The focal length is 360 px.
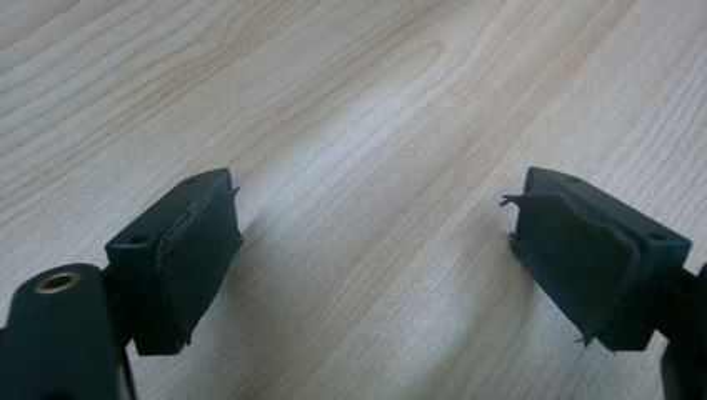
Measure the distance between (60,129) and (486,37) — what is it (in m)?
0.155

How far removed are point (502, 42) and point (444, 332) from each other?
0.108 m

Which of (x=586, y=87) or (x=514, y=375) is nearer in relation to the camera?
(x=514, y=375)

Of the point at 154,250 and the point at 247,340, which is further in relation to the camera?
the point at 247,340

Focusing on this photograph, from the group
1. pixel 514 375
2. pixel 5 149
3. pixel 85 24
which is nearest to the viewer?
pixel 514 375

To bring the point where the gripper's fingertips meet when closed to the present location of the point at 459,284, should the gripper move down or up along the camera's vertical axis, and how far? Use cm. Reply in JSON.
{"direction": "down", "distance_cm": 2.8}

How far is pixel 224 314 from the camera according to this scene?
0.099m

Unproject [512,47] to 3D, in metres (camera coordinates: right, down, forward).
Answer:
(0.060, -0.058, 0.136)

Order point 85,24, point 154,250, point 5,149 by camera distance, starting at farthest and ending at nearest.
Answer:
point 85,24 > point 5,149 > point 154,250

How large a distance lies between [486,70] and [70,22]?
16.0 cm

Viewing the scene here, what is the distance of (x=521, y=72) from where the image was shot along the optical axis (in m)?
0.131

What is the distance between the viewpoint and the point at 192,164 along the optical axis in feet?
0.382

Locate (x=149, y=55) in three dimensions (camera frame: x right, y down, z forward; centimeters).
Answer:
(-7.6, -5.4, 13.4)

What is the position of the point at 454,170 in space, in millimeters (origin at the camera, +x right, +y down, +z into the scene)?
(32, -9, 116)

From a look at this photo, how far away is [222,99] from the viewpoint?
12.6 centimetres

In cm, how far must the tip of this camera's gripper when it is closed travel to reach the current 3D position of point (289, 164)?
2.8

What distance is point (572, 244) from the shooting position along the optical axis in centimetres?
7.6

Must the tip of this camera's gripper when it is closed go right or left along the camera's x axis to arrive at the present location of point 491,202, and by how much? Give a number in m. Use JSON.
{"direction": "right", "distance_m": 0.038}

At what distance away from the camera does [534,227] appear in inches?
3.42

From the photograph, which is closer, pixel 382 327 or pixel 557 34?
pixel 382 327

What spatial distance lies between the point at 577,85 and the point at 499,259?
73 mm

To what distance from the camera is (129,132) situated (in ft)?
0.397

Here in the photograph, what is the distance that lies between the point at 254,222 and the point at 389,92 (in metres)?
0.064

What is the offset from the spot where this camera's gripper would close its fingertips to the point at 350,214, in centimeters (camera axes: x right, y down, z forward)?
(-0.6, 0.9, 0.2)

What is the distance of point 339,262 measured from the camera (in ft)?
0.343

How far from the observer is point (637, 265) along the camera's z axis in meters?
0.063

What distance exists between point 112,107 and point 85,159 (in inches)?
0.81
